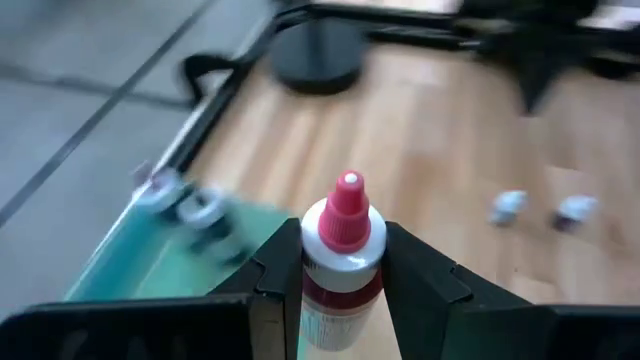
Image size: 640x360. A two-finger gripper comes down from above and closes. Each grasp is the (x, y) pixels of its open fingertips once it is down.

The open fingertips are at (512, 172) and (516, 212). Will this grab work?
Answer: No

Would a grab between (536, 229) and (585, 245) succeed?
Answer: No

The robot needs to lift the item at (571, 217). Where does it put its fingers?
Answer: [[559, 197], [568, 243]]

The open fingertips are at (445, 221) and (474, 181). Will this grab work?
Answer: No

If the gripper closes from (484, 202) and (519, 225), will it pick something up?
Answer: Yes

